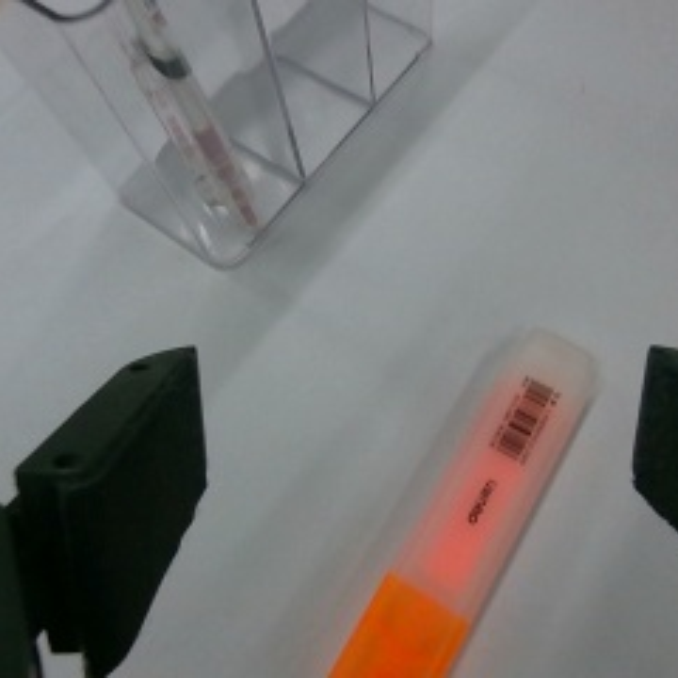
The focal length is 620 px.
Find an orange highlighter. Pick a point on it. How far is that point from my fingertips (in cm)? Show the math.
Where the fingertips would meet: at (422, 380), depth ~ 11.4 cm
Orange highlighter: at (405, 642), depth ~ 14.8 cm
Ahead = object depth - fingertip depth = 14.8 - 11.4 = 3.4 cm
Right of the fingertips ~ -0.1 cm
Down from the fingertips ~ 6.6 cm
Total distance = sqrt(ahead**2 + right**2 + down**2) = sqrt(3.4**2 + (-0.1)**2 + 6.6**2) = 7.4 cm
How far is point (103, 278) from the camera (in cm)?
21.3
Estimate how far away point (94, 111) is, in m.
0.150
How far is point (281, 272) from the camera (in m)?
0.208
